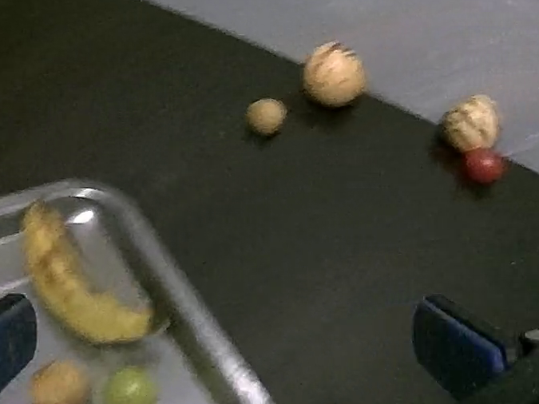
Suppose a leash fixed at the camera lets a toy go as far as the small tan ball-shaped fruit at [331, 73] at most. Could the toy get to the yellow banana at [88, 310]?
yes
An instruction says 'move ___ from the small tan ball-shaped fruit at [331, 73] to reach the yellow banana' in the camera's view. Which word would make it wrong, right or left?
right
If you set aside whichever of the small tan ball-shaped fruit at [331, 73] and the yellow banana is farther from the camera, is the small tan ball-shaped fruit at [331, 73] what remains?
no
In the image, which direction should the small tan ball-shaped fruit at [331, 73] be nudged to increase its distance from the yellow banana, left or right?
right
